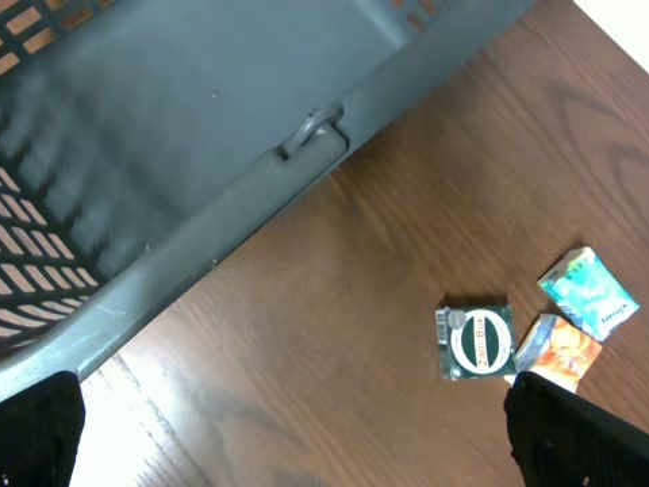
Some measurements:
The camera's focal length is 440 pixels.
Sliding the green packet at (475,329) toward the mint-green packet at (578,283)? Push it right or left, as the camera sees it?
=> right
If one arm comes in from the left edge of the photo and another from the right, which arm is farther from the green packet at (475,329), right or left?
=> left
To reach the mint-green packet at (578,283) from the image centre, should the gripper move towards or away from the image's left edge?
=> away from
